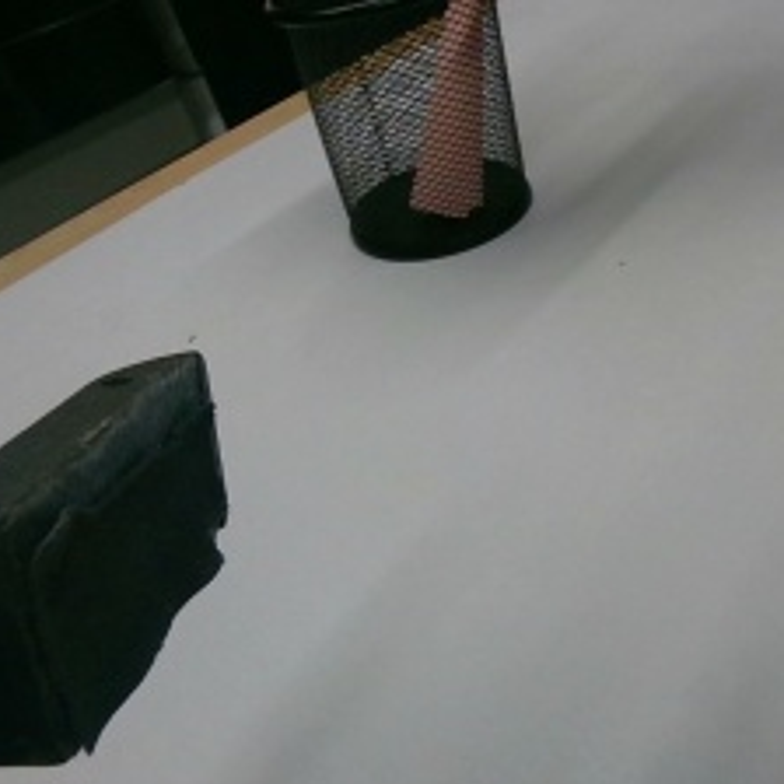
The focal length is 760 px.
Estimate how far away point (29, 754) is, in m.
0.069
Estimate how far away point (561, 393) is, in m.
0.234
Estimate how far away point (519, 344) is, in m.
0.257
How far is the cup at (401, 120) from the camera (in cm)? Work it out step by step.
Real size: about 7.5 cm
Edges: (318, 135), (508, 101)
Size in pixels = sqrt((508 - 318)^2 + (135 - 101)^2) = 193 px
Depth = focal length * real size / size in pixels = 760 * 7.5 / 193 = 29.5 cm
